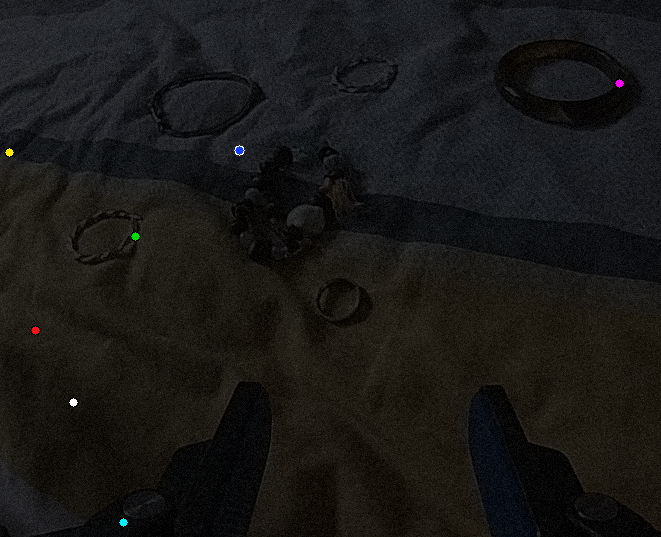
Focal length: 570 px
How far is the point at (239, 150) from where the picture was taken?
0.304 m or so.
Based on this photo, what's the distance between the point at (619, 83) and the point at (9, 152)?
approx 0.400 m
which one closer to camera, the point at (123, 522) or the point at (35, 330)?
Looks like the point at (123, 522).
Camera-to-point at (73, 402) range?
0.225 m or so.
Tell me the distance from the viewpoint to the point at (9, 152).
The camera is 0.355 m from the point at (9, 152).
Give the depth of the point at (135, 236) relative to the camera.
It's about 0.280 m away.
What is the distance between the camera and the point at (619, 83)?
0.272 m.
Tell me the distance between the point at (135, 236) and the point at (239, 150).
approx 0.074 m
